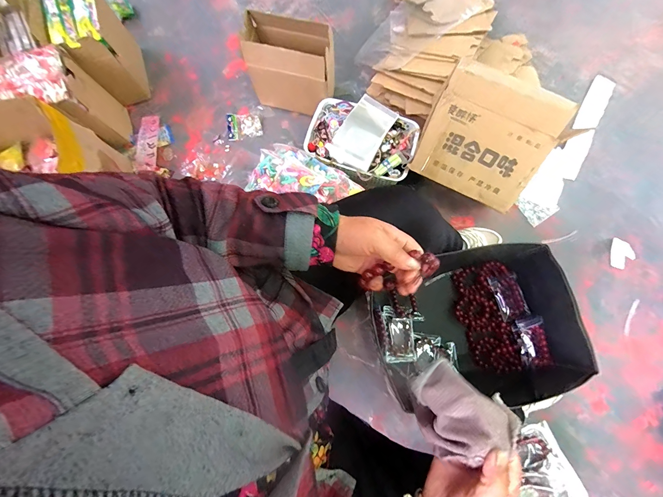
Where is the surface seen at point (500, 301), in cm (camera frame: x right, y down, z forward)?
(44.5, 14.1, 76.6)

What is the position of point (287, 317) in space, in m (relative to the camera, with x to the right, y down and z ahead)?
(-0.054, 0.084, 0.355)

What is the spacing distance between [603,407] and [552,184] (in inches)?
24.15

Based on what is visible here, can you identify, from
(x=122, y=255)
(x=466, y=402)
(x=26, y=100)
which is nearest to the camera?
(x=122, y=255)

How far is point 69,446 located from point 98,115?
3.717ft

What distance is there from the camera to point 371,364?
2.533ft

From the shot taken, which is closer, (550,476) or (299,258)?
(299,258)

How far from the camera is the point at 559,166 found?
0.873 meters

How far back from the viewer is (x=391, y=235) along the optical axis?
32.8 cm

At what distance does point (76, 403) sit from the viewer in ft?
0.425

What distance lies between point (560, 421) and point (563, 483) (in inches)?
6.84

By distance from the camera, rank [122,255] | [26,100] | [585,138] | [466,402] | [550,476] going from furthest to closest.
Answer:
[585,138], [26,100], [550,476], [466,402], [122,255]

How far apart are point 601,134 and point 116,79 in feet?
4.918

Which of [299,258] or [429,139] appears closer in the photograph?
[299,258]

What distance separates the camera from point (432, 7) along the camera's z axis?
874mm

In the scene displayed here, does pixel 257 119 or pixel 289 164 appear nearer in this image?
pixel 289 164

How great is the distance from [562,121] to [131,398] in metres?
0.868

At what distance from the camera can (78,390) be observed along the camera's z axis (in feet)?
0.436

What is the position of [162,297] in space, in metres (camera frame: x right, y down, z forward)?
(-0.118, 0.034, 0.203)

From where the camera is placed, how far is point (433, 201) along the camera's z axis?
2.913 ft

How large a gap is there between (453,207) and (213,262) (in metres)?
0.801

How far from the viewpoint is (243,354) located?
229 millimetres

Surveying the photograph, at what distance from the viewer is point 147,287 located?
0.646 ft
